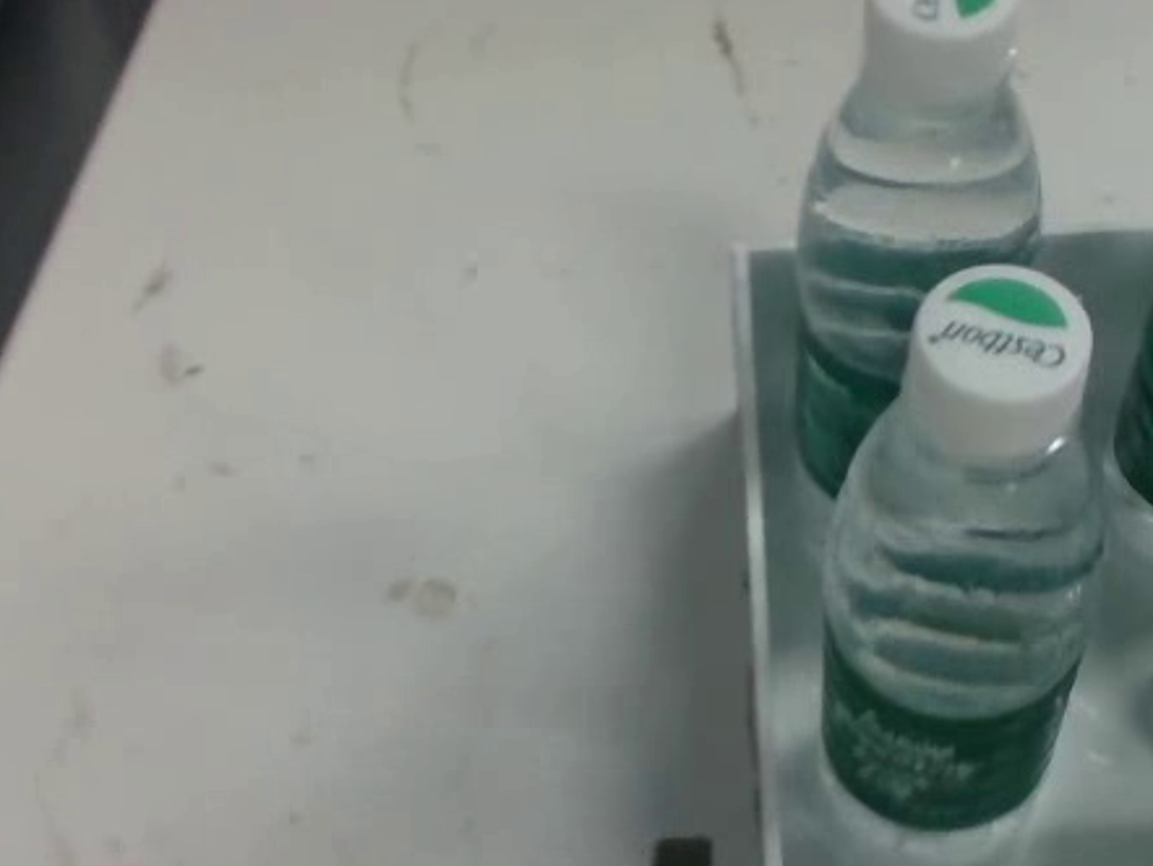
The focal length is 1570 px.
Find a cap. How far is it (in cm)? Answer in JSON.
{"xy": [1003, 340], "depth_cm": 28.8}
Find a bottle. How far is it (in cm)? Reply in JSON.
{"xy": [966, 525], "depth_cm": 31.3}
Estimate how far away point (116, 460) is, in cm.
50.4
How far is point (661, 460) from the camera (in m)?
0.504
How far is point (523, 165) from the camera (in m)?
0.570
